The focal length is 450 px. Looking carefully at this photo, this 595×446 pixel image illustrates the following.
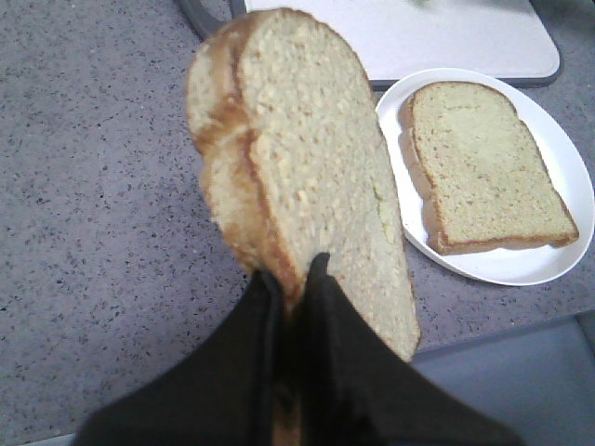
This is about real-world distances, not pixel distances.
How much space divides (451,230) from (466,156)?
6.6cm

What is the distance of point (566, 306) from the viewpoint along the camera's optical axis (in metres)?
0.325

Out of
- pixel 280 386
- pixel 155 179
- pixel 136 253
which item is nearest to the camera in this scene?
pixel 280 386

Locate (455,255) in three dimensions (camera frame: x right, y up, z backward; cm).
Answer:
(10.8, -3.6, -31.5)

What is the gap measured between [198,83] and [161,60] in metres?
0.242

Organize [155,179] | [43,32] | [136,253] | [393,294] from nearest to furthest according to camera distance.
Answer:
[393,294] < [136,253] < [155,179] < [43,32]

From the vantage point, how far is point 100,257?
0.263 meters

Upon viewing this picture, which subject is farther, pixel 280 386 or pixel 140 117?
pixel 140 117

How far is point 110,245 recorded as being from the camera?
26.8 cm

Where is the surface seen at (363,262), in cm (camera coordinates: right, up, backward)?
(2.1, -2.0, -15.1)

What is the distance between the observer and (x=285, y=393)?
0.357 ft

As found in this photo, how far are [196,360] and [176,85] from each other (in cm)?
28.5

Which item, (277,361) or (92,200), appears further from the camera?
(92,200)

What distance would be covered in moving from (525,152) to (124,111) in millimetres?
296

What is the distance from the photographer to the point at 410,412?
0.202 feet

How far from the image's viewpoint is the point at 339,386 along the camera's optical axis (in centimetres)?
7.0

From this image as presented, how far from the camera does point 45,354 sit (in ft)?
0.772

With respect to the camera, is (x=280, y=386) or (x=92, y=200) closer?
(x=280, y=386)

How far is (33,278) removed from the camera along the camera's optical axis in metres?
0.250

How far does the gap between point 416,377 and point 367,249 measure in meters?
0.081

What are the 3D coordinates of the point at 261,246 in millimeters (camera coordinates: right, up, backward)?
(-9, -11, -111)

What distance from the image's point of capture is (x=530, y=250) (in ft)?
1.091

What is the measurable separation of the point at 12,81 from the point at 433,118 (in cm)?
29.3
